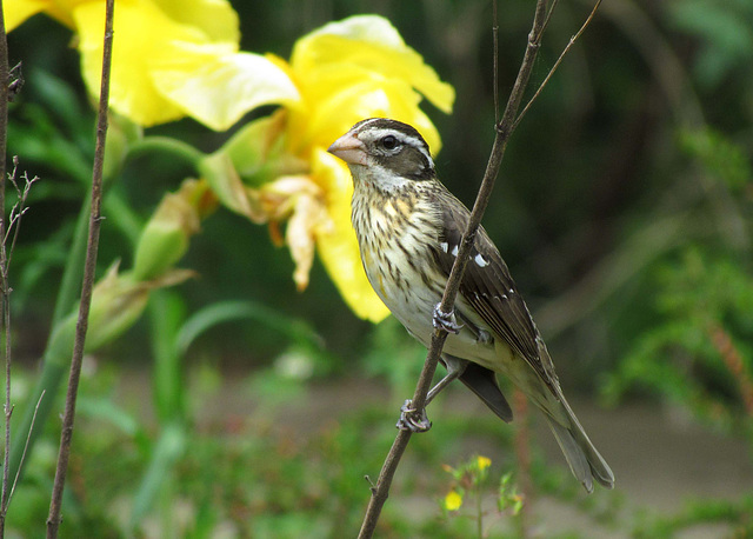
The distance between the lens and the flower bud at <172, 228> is 54.2 cm.
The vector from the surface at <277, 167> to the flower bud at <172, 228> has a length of 6.0 cm.
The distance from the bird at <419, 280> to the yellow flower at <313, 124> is 8.2 cm.
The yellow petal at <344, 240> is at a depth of 56.9 cm.
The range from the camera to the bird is 58.3 cm.
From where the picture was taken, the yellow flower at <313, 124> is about 58.9 cm away.
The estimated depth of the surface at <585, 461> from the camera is 58.5 cm.
